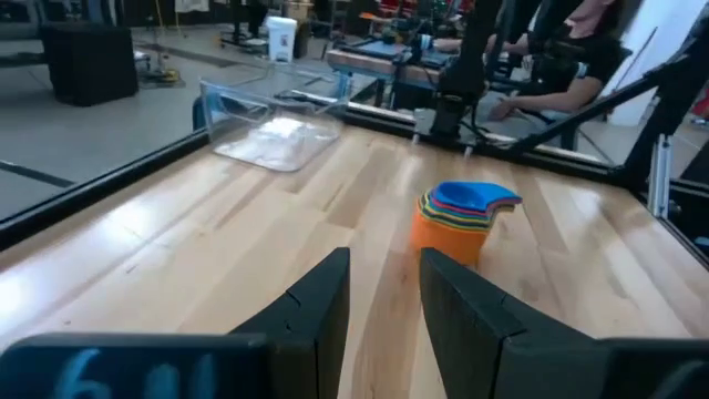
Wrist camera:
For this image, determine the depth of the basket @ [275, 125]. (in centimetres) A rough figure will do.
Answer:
~50 centimetres.
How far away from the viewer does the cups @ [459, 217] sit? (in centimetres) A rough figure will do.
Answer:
~36 centimetres.
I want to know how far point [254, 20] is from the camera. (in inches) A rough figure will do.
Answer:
~195 inches.
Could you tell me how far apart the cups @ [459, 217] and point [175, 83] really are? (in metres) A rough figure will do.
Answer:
~4.08 metres.
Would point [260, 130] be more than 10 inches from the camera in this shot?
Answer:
Yes.
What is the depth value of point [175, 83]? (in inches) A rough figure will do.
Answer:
~146 inches.
